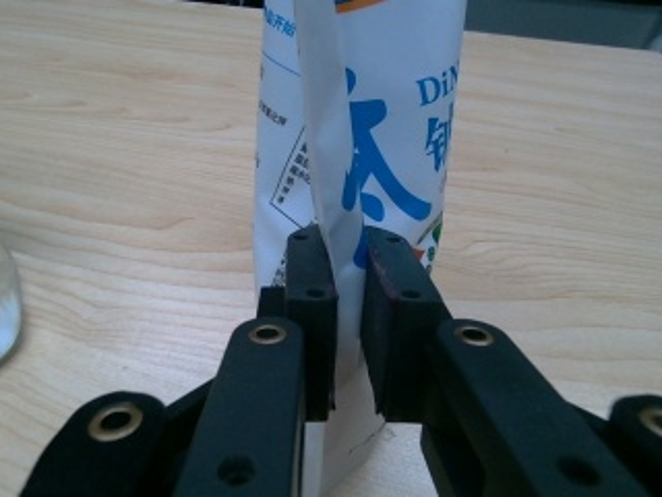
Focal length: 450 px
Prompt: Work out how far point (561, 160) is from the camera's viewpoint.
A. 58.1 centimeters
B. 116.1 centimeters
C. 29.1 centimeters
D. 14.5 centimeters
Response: C.

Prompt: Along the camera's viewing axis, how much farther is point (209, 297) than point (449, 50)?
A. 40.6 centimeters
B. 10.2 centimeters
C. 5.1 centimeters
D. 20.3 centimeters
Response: B.

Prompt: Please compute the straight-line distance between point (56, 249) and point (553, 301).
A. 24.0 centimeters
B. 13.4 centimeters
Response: A.

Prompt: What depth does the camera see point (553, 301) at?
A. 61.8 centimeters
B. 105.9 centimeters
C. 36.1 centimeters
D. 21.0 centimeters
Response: D.

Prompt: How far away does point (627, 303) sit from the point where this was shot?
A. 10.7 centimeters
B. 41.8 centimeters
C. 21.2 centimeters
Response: C.

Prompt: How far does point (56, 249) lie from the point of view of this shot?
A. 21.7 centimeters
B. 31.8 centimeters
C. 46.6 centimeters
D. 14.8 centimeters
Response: A.

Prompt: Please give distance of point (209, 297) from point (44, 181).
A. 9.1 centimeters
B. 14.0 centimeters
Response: B.

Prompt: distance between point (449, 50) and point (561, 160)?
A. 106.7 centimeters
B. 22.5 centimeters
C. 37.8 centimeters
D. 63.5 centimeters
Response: B.

